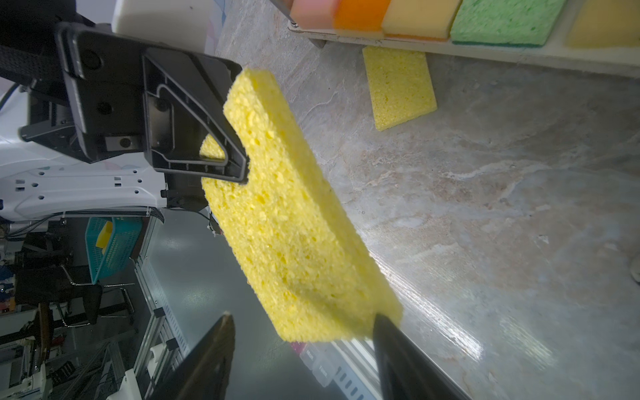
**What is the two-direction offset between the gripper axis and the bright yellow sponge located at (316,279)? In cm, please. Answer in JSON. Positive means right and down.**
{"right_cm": 0.4, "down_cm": -1.6}

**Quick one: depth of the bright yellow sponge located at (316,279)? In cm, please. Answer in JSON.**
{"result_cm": 9.7}

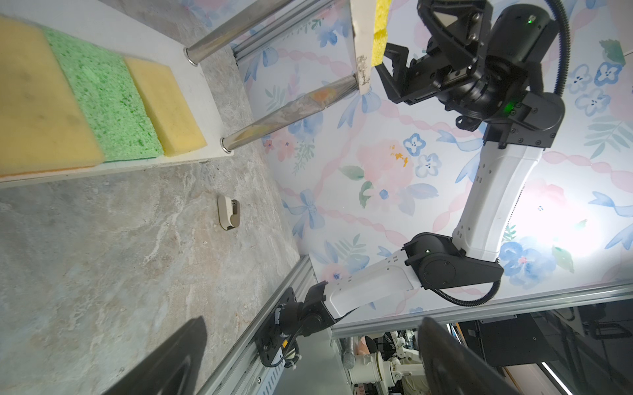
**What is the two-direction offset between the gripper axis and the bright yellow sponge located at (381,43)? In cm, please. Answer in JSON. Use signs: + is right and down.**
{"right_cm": 6.5, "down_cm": -11.8}

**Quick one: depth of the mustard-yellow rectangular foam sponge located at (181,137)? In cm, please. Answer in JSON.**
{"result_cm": 30.9}

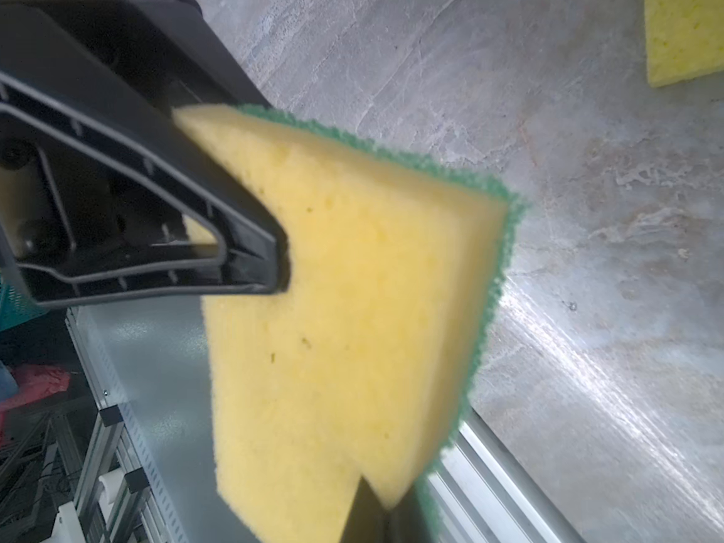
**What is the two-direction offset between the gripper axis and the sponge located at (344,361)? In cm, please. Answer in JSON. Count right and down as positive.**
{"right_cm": -1.0, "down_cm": -3.3}

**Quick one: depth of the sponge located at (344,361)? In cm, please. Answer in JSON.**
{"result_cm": 8.3}

